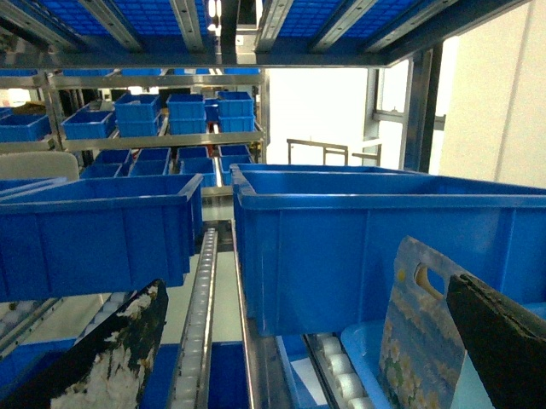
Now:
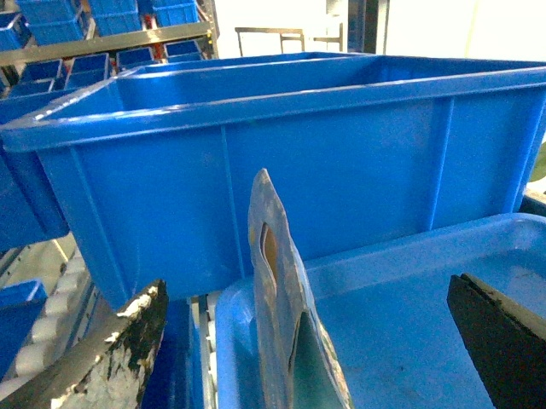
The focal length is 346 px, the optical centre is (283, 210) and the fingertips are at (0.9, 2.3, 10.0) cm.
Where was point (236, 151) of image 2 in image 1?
[372, 228]
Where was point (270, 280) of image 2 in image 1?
[427, 295]
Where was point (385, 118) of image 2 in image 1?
[467, 218]
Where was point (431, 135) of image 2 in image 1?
[497, 234]
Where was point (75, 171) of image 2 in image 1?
[277, 227]
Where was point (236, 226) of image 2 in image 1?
[362, 280]
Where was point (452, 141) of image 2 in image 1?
[513, 240]
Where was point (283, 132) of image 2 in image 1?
[404, 219]
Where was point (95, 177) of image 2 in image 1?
[285, 232]
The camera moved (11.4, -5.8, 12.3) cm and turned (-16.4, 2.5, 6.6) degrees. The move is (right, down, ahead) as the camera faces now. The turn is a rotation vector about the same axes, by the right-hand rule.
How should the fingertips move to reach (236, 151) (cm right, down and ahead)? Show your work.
In image 1: (372, 228)
Lens distortion: small
With the camera's turn undone = (372, 228) rotated by (16.4, -2.5, -6.6) degrees = (354, 118)
Disparity in x = 354 − 236 = 118 px
Pixels from centre = 354 − 283 = 71 px
Depth = (focal length × move right − pixels from centre × move ahead) / disparity = (346 × 11.4 − 71 × 12.3) / 118 = (3944.4 − 873.3) / 118 = 3071.1 / 118 = 26.0 cm
Right of the camera = (x − centre x) × depth / focal length = (236 − 283) × 26.0 / 346 = -3.5 cm
Down from the camera = (y − centre y) × depth / focal length = (151 − 210) × 26.0 / 346 = -4.4 cm
Offset = (right, down, depth) − fingertips = (-3.5, -4.4, 26.0) − (0.9, 2.3, 10.0) = (-4.4, -6.7, 16.0) cm
Between the fingers? no
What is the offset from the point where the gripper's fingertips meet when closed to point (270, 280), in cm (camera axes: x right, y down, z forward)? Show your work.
In image 1: (427, 295)
Lens distortion: small
With the camera's turn undone = (427, 295) rotated by (16.4, -2.5, -6.6) degrees = (410, 178)
Disparity in x = 410 − 270 = 140 px
Pixels from centre = 410 − 283 = 127 px
Depth = (focal length × move right − pixels from centre × move ahead) / disparity = (346 × 11.4 − 127 × 12.3) / 140 = (3944.4 − 1562.1) / 140 = 2382.3 / 140 = 17.0 cm
Right of the camera = (x − centre x) × depth / focal length = (270 − 283) × 17.0 / 346 = -0.6 cm
Down from the camera = (y − centre y) × depth / focal length = (280 − 210) × 17.0 / 346 = 3.4 cm
Offset = (right, down, depth) − fingertips = (-0.6, 3.4, 17.0) − (0.9, 2.3, 10.0) = (-1.5, 1.1, 7.0) cm
Between the fingers? no
